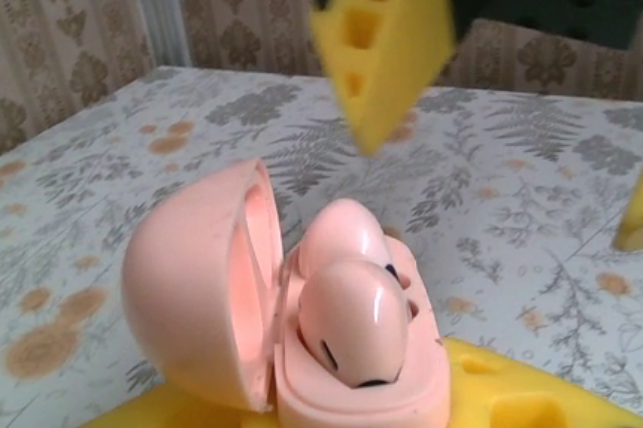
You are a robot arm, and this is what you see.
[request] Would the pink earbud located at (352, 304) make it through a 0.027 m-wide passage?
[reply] Yes.
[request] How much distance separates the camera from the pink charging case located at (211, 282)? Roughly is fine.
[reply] Roughly 6 cm.
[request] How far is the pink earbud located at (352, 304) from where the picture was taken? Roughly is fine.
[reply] Roughly 6 cm.
